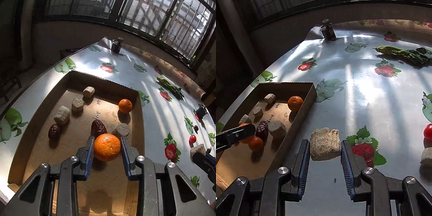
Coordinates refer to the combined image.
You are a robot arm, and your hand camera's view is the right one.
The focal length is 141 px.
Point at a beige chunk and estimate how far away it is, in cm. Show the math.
Position in the image: (325, 143)
Opposite edges: (325, 127), (325, 160)
Apparent size = 160 - 127 = 33 px
Physical size ≈ 2.9 cm
Distance from the camera = focal length × physical size / apparent size = 141 × 2.9 / 33 = 12.4 cm
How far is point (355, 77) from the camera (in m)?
0.359
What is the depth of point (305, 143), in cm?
11.3
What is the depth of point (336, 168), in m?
0.210
